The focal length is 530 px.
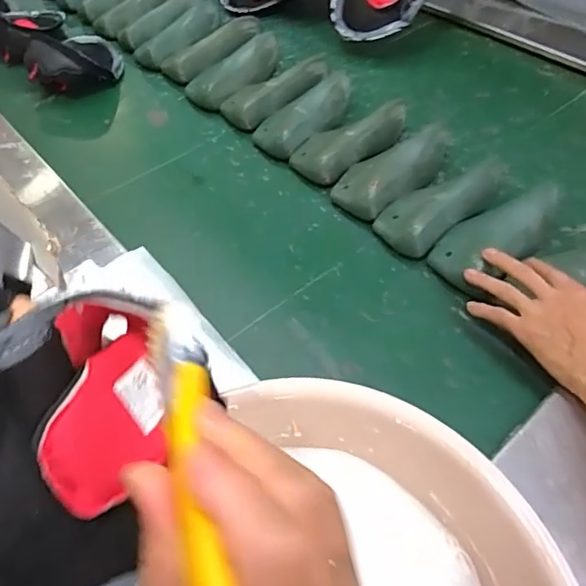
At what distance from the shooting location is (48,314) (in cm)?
25.3

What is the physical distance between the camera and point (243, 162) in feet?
2.663

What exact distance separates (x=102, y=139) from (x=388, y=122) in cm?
45.6

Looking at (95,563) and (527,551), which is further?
(527,551)

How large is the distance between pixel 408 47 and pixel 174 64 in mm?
445

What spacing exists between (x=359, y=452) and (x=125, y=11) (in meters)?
0.956

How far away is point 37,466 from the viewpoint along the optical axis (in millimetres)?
261

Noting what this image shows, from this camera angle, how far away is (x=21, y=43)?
895 millimetres

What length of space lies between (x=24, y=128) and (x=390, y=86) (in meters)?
0.648

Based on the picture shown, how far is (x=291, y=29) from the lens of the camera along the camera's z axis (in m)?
1.053

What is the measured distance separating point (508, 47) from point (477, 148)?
0.991ft

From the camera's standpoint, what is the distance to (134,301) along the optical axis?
28.0 cm

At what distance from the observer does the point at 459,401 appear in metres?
0.591

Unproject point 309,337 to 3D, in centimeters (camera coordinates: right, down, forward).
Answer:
(1.2, 4.7, 63.1)

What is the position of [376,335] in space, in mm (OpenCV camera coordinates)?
(87, 44, 641)

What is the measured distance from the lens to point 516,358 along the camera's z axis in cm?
63.5

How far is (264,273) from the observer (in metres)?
0.682

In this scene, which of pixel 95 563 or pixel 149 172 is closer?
pixel 95 563

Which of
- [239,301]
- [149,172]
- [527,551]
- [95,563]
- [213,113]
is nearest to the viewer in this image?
[95,563]

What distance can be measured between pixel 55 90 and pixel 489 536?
2.891ft

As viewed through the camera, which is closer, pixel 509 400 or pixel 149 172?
pixel 509 400

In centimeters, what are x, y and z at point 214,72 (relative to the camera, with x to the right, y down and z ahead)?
(-14.0, -38.1, 87.0)

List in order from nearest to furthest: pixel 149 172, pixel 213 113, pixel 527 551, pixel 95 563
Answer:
pixel 95 563 → pixel 527 551 → pixel 149 172 → pixel 213 113
